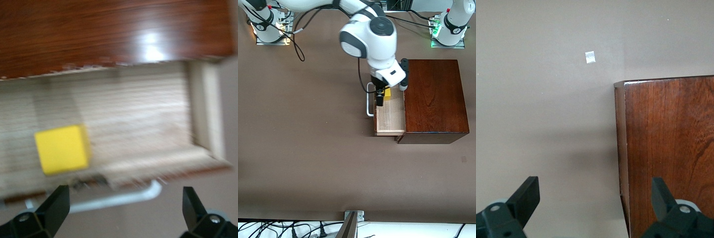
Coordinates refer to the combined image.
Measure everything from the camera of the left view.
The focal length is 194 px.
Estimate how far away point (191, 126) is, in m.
0.29
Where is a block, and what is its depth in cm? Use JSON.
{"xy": [62, 148], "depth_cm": 20.7}
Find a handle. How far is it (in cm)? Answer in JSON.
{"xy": [119, 198], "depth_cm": 34.9}
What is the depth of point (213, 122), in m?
0.25
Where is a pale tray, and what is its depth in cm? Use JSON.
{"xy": [145, 120], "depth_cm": 28.1}
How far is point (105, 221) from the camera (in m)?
0.39
